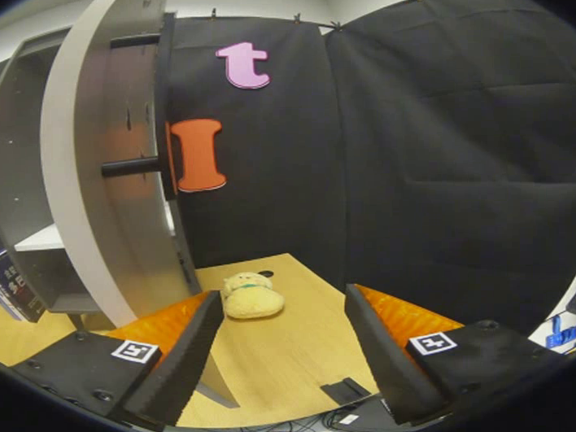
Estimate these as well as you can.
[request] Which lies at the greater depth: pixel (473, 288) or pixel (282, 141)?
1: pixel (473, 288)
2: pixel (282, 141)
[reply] 2
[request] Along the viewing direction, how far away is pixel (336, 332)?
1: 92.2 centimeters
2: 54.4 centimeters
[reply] 2
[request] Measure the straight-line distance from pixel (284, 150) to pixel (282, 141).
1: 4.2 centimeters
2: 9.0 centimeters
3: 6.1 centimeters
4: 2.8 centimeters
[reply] 1
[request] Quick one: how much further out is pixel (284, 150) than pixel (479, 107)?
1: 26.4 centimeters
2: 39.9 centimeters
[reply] 2
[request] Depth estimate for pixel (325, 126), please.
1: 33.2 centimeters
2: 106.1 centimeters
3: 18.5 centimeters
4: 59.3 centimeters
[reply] 2
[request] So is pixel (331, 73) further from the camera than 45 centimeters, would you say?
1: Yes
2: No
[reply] 1
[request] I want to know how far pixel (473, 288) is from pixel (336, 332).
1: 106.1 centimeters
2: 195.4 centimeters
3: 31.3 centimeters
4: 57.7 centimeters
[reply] 4
